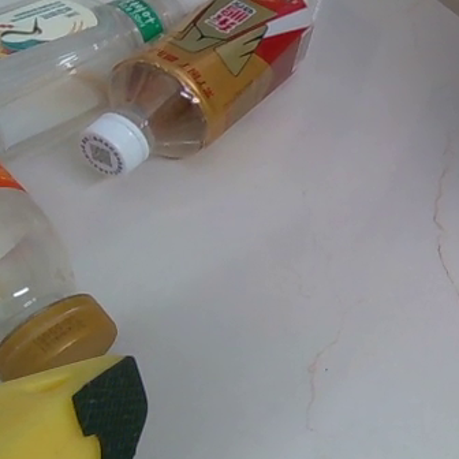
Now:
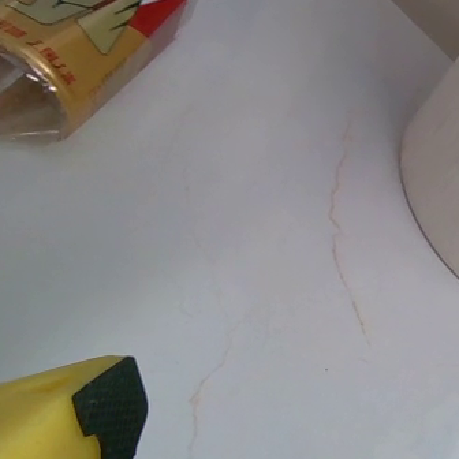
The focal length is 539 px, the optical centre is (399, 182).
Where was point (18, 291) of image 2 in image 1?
[169, 268]
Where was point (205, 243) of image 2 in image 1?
[320, 238]
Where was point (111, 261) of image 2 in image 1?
[241, 249]
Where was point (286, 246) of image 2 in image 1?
[393, 244]
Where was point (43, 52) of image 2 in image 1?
[189, 72]
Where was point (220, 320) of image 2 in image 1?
[334, 303]
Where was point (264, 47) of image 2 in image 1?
[369, 80]
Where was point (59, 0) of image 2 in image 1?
[202, 35]
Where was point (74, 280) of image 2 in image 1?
[212, 263]
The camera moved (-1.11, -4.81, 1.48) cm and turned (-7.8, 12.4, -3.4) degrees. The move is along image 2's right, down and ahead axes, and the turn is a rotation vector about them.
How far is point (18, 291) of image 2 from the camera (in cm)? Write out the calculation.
In image 1: (169, 268)
Lens distortion: too large to triangulate
Estimated depth ≈ 23.2 cm
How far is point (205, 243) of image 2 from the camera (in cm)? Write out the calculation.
In image 1: (320, 238)
Lens distortion: small
Without the rotation = (320, 238) rotated by (7.8, -12.4, 3.4) degrees = (194, 157)
Shift in y = 157 - 243 = -86 px
Pixels from centre = 157 - 182 = -25 px
Depth = (focal length × move down - pixels from centre × move ahead) / shift = (539 × (-4.81) - (-25) × 1.48) / (-86) = (-2592.59 - (-37)) / (-86) = -2555.59 / (-86) = 29.7 cm
